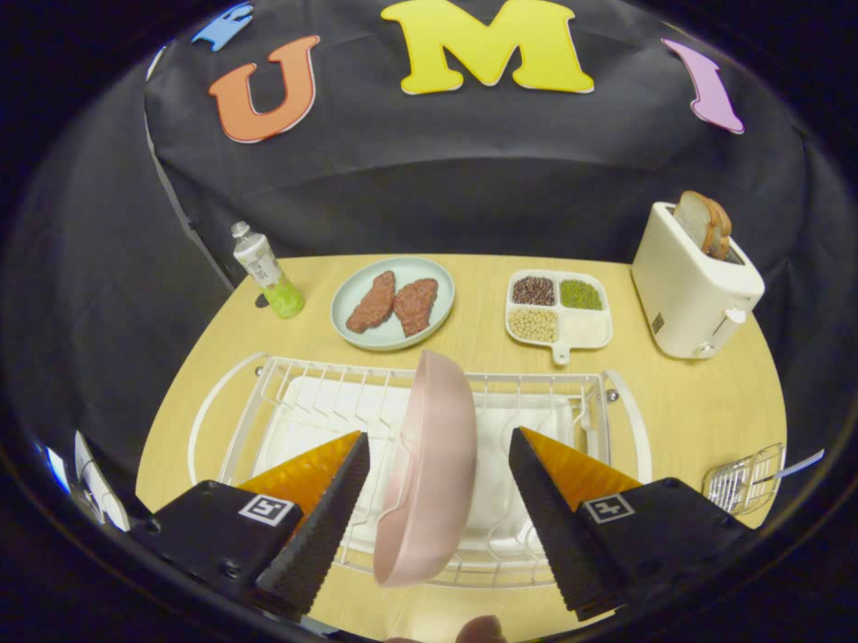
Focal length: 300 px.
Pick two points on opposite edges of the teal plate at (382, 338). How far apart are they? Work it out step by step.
True span ≈ 21.3 cm
Edges: (332, 317), (454, 290)
Span in the image = √((454 − 332)² + (317 − 290)²) = 125 px
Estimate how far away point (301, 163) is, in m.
0.483
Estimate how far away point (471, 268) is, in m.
0.549
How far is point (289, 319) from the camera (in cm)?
51.3
